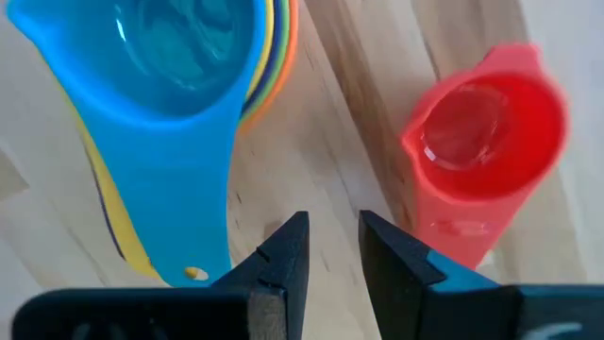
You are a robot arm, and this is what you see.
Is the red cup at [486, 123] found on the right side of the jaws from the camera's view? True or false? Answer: true
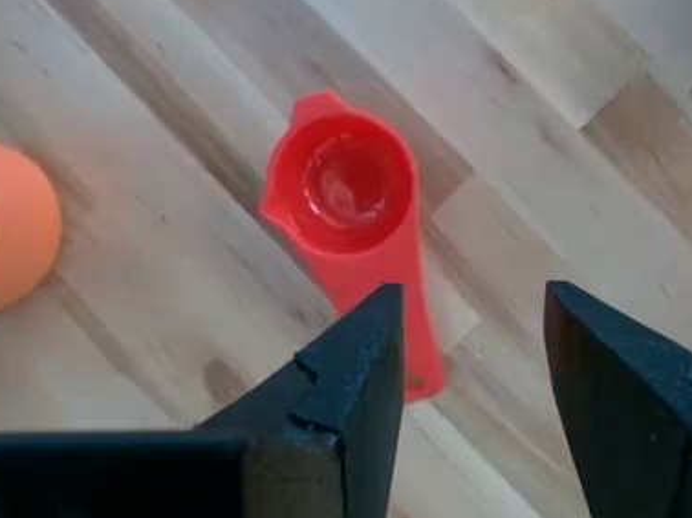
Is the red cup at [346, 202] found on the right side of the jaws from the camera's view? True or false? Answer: false
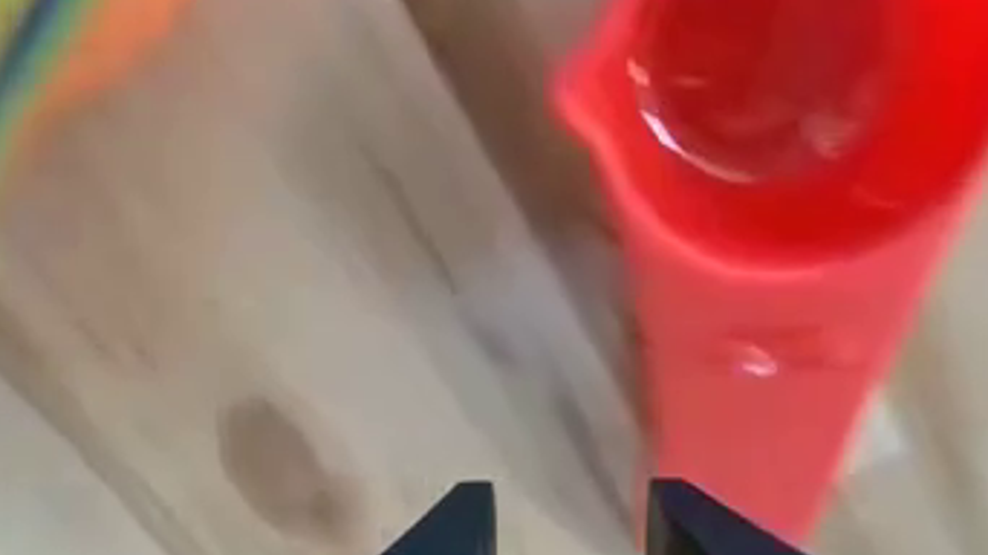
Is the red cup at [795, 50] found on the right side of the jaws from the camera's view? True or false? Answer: true
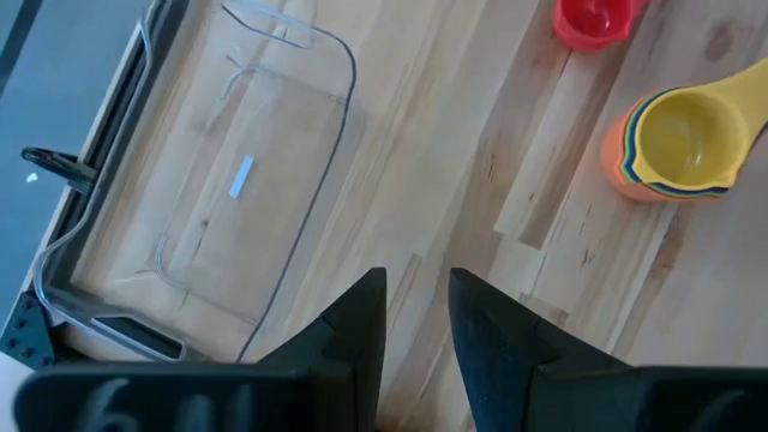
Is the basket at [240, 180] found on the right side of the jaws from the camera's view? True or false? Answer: false
